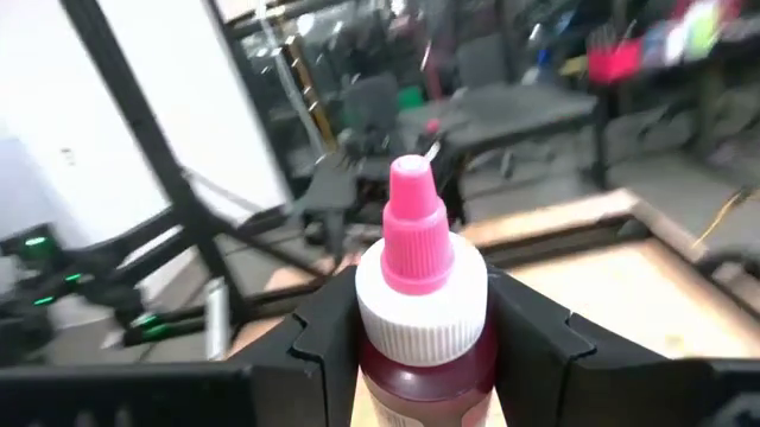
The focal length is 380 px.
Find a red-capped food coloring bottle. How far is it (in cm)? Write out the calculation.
Pixel: (429, 345)
Opposite edges: (357, 296), (488, 288)
Size in pixels = sqrt((488 - 357)^2 + (296 - 288)^2) = 131 px
True size: about 2.6 cm
Distance from the camera = focal length * true size / size in pixels = 380 * 2.6 / 131 = 7.5 cm
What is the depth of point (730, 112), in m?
2.970
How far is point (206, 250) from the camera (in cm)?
71.1
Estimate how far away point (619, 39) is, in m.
2.583
